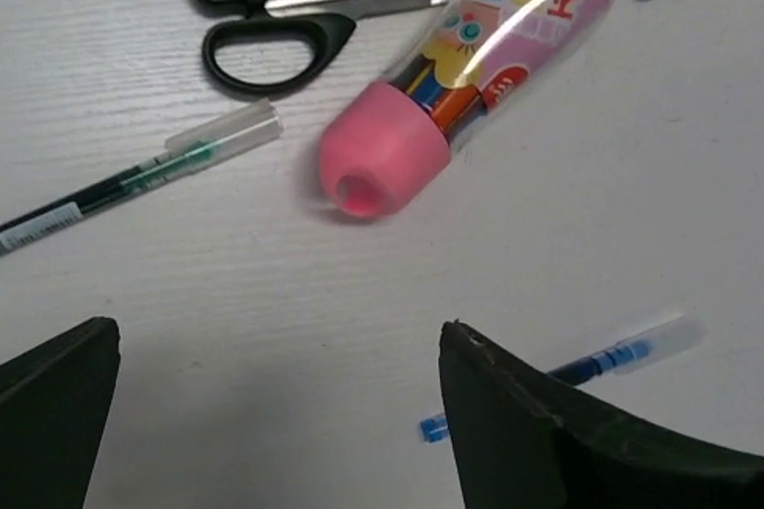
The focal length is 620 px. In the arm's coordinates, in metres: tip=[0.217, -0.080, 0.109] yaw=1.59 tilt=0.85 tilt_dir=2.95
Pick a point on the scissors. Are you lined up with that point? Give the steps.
Scissors: pixel (315, 7)
Where the gripper would land, going straight down: (230, 292)
Error right in the image ≈ 0.033 m
Error up in the image ≈ 0.113 m
Image right, in the arm's axes = (cos(yaw), sin(yaw)) = (cos(1.59), sin(1.59)) = (-0.019, 1.000)
Image up, in the arm's axes = (-sin(yaw), cos(yaw)) = (-1.000, -0.019)
Move = error right × image right + error up × image up = 0.033 × (-0.019, 1.000) + 0.113 × (-1.000, -0.019) = (-0.114, 0.031) m
Target = tip + move = (0.217, -0.080) + (-0.114, 0.031) = (0.103, -0.049) m
Length of the move = √((-0.114)² + 0.031²) = 0.118 m
Lined up (within 0.02 m)? 0.118 ≥ 0.02, so no
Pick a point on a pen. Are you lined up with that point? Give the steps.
Pen: pixel (252, 126)
Where the gripper would land, going straight down: (230, 292)
Error right in the image ≈ 0.008 m
Error up in the image ≈ 0.066 m
Image right, in the arm's axes = (cos(yaw), sin(yaw)) = (cos(1.59), sin(1.59)) = (-0.019, 1.000)
Image up, in the arm's axes = (-sin(yaw), cos(yaw)) = (-1.000, -0.019)
Move = error right × image right + error up × image up = 0.008 × (-0.019, 1.000) + 0.066 × (-1.000, -0.019) = (-0.066, 0.007) m
Target = tip + move = (0.217, -0.080) + (-0.066, 0.007) = (0.151, -0.073) m
Length of the move = √((-0.066)² + 0.007²) = 0.066 m
Lined up (within 0.02 m)? 0.066 ≥ 0.02, so no
